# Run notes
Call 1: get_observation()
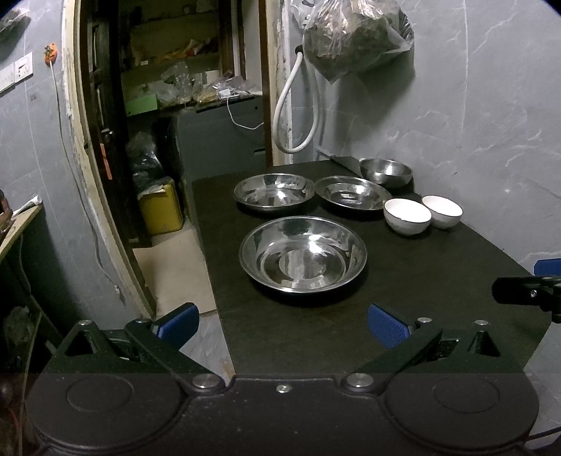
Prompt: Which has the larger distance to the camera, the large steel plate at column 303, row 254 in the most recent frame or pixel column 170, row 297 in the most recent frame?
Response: Looking at the large steel plate at column 303, row 254 in the most recent frame and pixel column 170, row 297 in the most recent frame, the one further back is pixel column 170, row 297 in the most recent frame.

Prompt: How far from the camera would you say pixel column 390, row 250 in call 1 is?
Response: The distance from the camera to pixel column 390, row 250 in call 1 is 14.7 inches.

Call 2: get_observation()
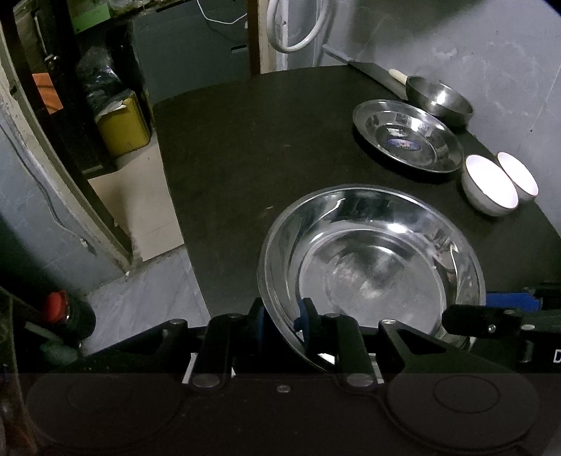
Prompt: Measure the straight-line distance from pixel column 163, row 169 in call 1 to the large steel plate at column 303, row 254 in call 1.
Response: The actual distance between pixel column 163, row 169 in call 1 and the large steel plate at column 303, row 254 in call 1 is close to 62.0 inches.

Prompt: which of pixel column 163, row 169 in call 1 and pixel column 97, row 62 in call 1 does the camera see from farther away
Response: Between pixel column 163, row 169 in call 1 and pixel column 97, row 62 in call 1, the greater distance from the camera belongs to pixel column 163, row 169 in call 1.

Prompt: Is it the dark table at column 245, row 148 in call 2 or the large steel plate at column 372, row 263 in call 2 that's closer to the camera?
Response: Between the dark table at column 245, row 148 in call 2 and the large steel plate at column 372, row 263 in call 2, the one more in the foreground is the large steel plate.

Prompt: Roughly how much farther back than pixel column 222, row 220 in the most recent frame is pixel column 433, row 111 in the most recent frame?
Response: The distance from the camera to pixel column 433, row 111 in the most recent frame exceeds that to pixel column 222, row 220 in the most recent frame by 3.0 inches.

